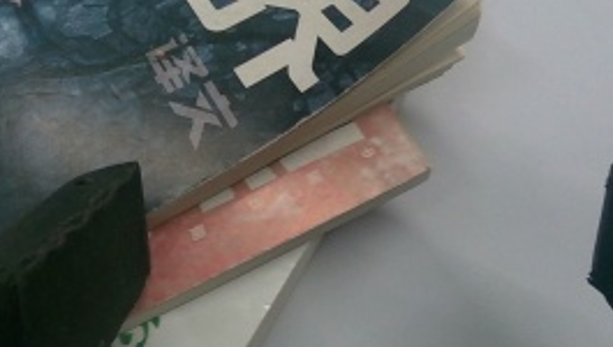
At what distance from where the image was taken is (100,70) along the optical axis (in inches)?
3.99

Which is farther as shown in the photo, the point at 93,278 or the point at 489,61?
the point at 489,61

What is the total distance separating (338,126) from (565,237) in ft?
0.224

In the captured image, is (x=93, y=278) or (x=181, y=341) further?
(x=181, y=341)

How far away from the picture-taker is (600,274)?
0.274 feet

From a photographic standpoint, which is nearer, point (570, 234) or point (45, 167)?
point (45, 167)

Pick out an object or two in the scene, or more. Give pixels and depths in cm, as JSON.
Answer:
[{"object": "pink book", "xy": [299, 190], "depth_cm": 10.7}, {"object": "magazine", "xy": [68, 17], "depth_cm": 10.9}]

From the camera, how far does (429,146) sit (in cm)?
14.0

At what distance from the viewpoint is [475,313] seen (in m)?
0.121

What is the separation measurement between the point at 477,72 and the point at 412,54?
0.150 feet

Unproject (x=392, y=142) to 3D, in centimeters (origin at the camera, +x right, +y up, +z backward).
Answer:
(1.9, 0.7, -11.1)

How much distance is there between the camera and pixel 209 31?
0.342ft

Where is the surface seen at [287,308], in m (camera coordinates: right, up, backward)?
(-0.004, -0.032, -0.121)

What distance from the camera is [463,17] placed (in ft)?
0.390

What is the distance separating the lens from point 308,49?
106 mm

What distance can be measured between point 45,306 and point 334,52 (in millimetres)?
75

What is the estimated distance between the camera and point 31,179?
0.092 meters
